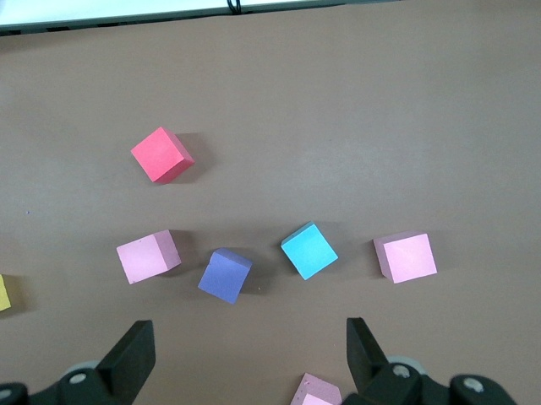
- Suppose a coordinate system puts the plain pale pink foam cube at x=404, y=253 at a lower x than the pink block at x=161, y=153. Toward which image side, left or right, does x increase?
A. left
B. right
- A
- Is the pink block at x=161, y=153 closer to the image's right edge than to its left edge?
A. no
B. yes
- A
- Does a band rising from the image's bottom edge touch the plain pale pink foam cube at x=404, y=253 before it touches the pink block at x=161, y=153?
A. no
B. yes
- B
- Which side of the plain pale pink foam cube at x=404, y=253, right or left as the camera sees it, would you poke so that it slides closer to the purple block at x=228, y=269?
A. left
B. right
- B
